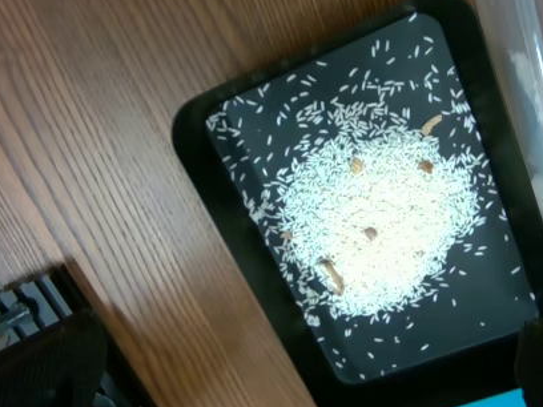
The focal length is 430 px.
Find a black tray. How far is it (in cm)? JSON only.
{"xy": [449, 379], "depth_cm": 33.2}
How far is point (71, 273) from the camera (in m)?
0.34
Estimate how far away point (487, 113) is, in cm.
28.0
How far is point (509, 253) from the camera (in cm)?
31.3
